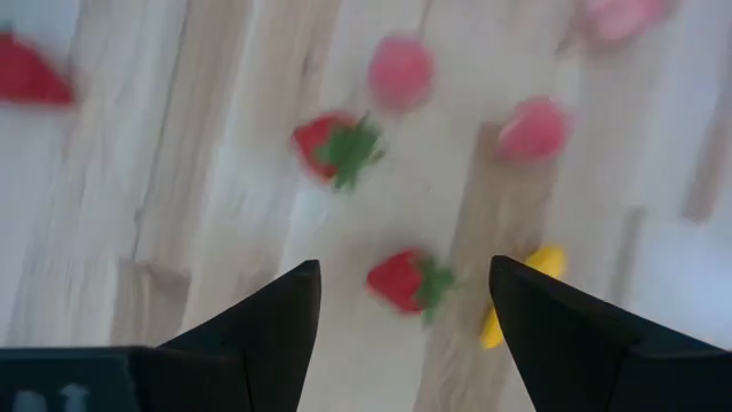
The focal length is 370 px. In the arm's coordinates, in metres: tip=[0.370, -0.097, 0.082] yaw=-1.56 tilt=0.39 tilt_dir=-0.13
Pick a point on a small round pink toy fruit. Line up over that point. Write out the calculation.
Small round pink toy fruit: pixel (403, 63)
Spot straight below the gripper: (380, 252)
Error right in the image ≈ 0.009 m
Error up in the image ≈ 0.090 m
Image right, in the arm's axes = (cos(yaw), sin(yaw)) = (cos(-1.56), sin(-1.56)) = (0.011, -1.000)
Image up, in the arm's axes = (-sin(yaw), cos(yaw)) = (1.000, 0.011)
Move = error right * image right + error up * image up = 0.009 * (0.011, -1.000) + 0.090 * (1.000, 0.011) = (0.090, -0.008) m
Target = tip + move = (0.370, -0.097) + (0.090, -0.008) = (0.460, -0.105) m
Distance to move = sqrt(0.090^2 + (-0.008)^2) = 0.090 m
Lined up to begin with (within 0.02 m)? 0.090 >= 0.02, so no
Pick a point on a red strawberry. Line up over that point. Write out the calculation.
Red strawberry: pixel (31, 85)
Spot straight below the gripper: (380, 252)
Error right in the image ≈ -0.166 m
Error up in the image ≈ 0.082 m
Image right, in the arm's axes = (cos(yaw), sin(yaw)) = (cos(-1.56), sin(-1.56)) = (0.011, -1.000)
Image up, in the arm's axes = (-sin(yaw), cos(yaw)) = (1.000, 0.011)
Move = error right * image right + error up * image up = -0.166 * (0.011, -1.000) + 0.082 * (1.000, 0.011) = (0.080, 0.167) m
Target = tip + move = (0.370, -0.097) + (0.080, 0.167) = (0.450, 0.070) m
Distance to move = sqrt(0.080^2 + 0.167^2) = 0.185 m
Lined up to begin with (within 0.02 m)? 0.185 >= 0.02, so no
